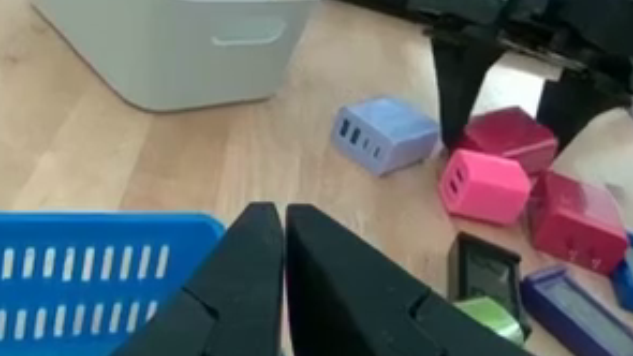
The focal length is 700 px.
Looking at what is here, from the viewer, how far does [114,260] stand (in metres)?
0.254

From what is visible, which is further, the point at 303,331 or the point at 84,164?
the point at 84,164

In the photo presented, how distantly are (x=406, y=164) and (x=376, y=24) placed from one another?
11.08 inches

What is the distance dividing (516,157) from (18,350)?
328 mm

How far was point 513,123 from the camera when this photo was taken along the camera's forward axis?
19.55 inches

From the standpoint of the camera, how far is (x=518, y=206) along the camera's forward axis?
439 millimetres

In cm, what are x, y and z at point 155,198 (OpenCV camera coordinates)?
(-8.4, 1.1, 35.7)

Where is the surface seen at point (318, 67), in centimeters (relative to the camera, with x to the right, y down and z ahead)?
(0.0, -9.1, 57.1)

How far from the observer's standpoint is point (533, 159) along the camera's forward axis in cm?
47.7

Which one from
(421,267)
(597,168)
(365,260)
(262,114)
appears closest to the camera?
(365,260)

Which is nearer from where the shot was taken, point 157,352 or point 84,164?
point 157,352

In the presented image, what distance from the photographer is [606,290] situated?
16.92 inches

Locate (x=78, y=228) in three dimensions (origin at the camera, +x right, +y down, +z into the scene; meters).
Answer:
(-0.085, 0.018, 0.241)

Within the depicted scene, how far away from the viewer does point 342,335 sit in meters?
0.078

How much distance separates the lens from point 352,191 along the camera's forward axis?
42.9cm

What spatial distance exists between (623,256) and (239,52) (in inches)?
10.14

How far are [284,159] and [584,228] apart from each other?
17.8cm

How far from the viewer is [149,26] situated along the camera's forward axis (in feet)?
1.296

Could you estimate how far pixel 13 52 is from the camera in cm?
42.8

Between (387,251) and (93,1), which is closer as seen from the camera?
(387,251)

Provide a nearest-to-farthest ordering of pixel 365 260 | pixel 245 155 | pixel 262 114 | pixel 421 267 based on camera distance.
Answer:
pixel 365 260 → pixel 421 267 → pixel 245 155 → pixel 262 114

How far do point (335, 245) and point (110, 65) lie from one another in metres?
0.372

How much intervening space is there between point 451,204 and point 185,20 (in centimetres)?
19.6
